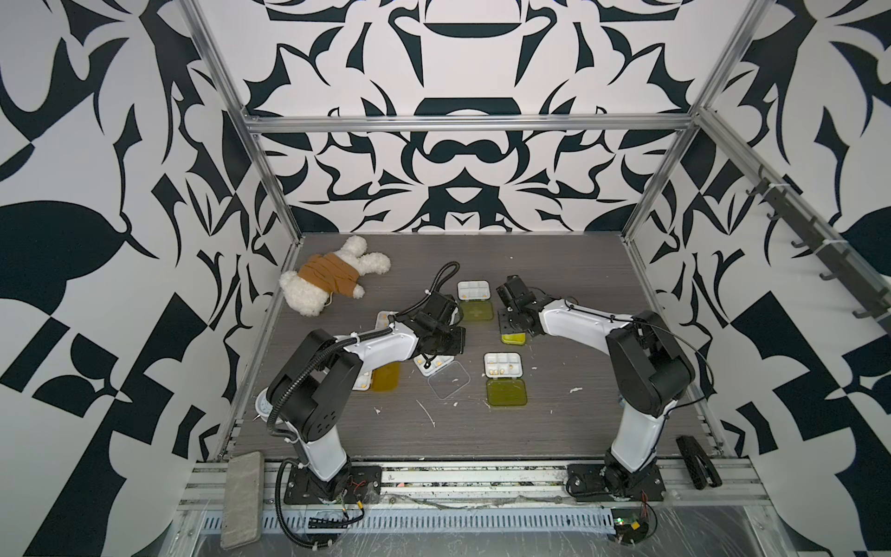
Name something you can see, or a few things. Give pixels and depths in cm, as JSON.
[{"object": "green circuit board", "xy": [630, 525], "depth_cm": 71.6}, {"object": "white plush bunny toy", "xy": [307, 291], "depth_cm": 97.6}, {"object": "grey sponge block", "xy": [242, 501], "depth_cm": 70.7}]
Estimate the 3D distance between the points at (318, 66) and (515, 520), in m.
1.10
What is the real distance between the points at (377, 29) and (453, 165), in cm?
39.8
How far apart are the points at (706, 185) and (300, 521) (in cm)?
123.5
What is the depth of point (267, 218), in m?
1.11
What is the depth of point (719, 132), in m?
0.83
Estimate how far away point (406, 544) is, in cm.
68.9
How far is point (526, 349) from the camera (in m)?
0.96
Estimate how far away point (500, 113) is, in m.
0.98
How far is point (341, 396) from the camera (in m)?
0.48
